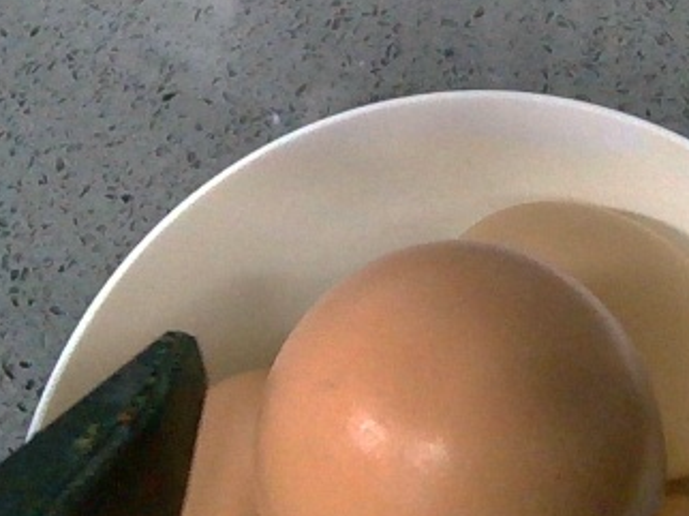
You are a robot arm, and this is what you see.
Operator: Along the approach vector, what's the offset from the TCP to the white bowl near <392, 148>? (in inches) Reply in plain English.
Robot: Looks like 1.8 inches.
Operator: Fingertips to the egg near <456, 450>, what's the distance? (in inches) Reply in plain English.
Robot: Estimated at 1.1 inches.
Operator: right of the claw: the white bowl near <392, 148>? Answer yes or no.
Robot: no
